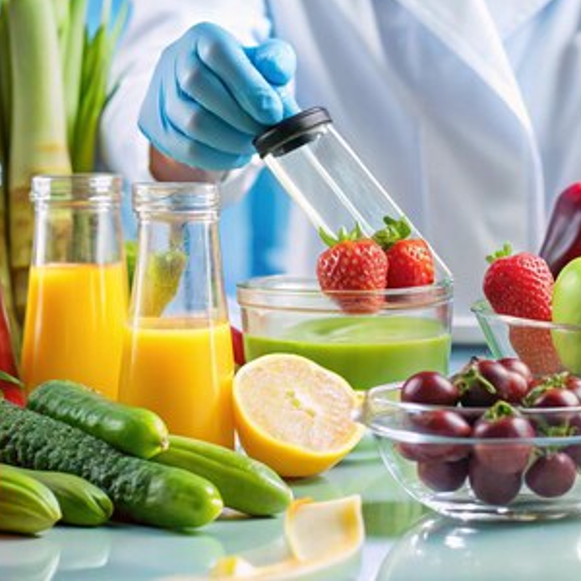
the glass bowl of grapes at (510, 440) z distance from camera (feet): 4
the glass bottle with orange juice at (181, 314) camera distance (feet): 4
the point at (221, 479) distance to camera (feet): 4
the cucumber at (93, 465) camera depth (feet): 4
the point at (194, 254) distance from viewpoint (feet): 4
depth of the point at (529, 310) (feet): 4
